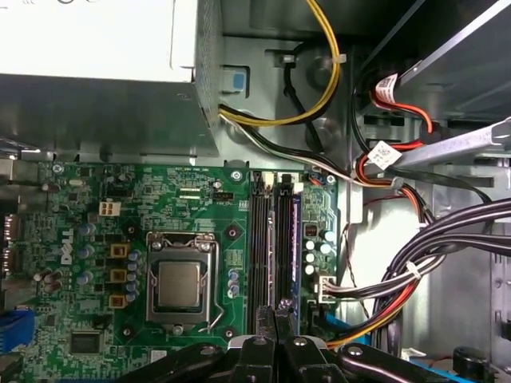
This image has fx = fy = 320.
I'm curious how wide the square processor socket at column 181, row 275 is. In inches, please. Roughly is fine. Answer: roughly 1in
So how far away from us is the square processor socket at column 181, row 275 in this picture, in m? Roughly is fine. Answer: It's 0.23m away.
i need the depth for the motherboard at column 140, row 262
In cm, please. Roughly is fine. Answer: Close to 23cm.
